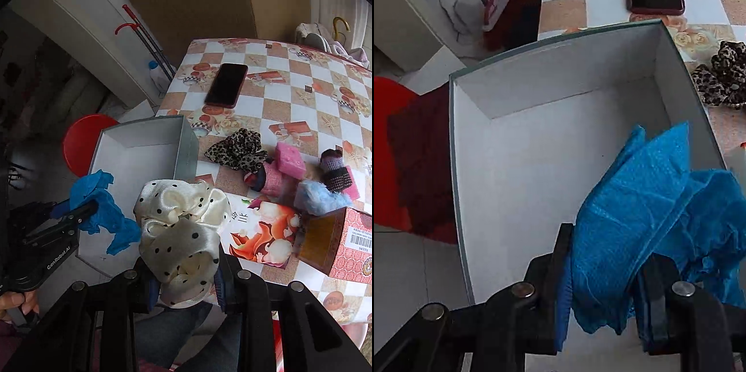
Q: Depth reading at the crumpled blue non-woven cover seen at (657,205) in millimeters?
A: ~93 mm
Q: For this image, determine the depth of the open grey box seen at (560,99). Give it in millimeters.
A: ~326 mm
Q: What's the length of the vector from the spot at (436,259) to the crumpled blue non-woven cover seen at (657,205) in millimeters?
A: ~982 mm
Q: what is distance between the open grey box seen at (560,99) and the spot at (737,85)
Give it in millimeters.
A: ~202 mm
